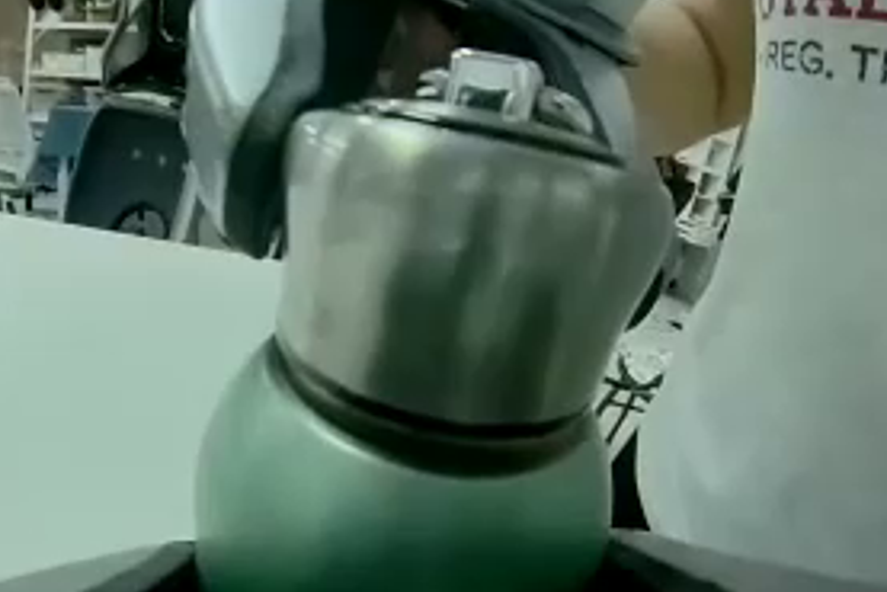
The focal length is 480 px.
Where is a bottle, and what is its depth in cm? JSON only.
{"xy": [401, 497], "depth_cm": 7.2}
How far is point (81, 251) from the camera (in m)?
0.369
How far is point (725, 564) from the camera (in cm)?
7.7
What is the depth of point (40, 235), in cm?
38.5
